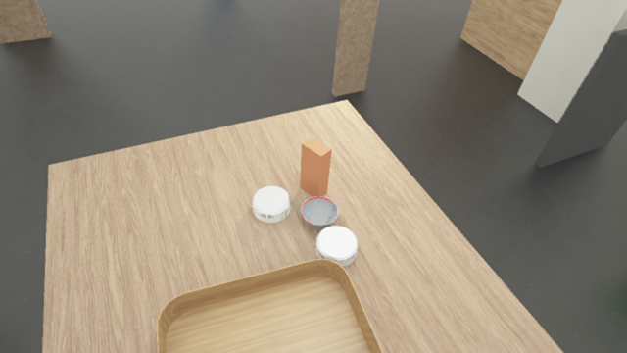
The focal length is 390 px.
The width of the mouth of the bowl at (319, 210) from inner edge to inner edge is 7.8 cm.
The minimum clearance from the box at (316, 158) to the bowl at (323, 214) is 1.6 cm.
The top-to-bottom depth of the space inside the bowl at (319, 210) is 3.0 cm.
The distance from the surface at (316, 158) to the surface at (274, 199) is 13.3 cm.
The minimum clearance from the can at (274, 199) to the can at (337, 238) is 9.4 cm.
